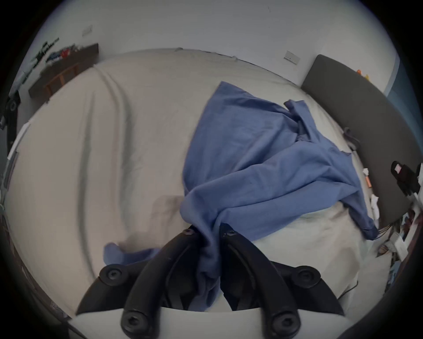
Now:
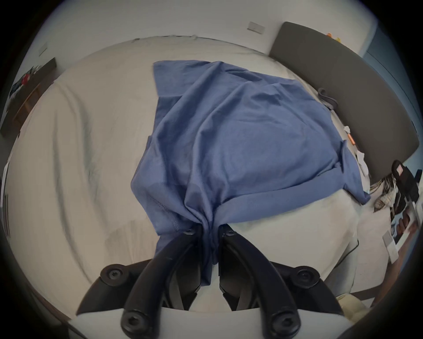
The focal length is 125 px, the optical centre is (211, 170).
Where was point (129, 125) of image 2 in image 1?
[174, 133]
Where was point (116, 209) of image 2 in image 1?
[148, 214]
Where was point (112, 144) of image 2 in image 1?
[154, 146]
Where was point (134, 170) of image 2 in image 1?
[175, 179]
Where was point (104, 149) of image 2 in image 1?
[145, 148]
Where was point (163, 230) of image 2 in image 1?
hidden
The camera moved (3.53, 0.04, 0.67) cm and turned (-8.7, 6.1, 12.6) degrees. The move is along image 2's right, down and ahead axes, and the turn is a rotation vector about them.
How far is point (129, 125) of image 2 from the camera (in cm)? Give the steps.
Match in image 1: (174, 133)
Lens distortion: too large to triangulate
Estimated depth ≈ 15.0 cm
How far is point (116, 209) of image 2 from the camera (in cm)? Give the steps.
Match in image 1: (148, 214)
Lens distortion: too large to triangulate
Estimated depth ≈ 10.4 cm
